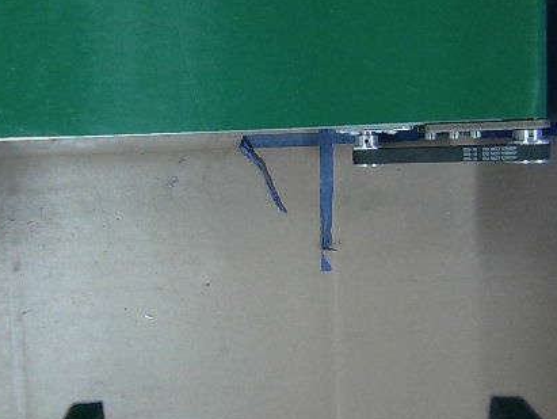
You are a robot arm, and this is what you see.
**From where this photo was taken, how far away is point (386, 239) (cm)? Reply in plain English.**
Somewhere near 48.6 centimeters.

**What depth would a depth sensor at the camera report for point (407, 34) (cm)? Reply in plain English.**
Its depth is about 40.1 centimeters.

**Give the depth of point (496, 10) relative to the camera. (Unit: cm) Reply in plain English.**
Maybe 40.0 centimeters.

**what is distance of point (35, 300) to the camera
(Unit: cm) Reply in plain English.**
49.1 centimeters or so.

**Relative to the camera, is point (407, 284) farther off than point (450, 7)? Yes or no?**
yes

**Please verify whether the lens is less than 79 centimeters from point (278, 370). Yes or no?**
yes

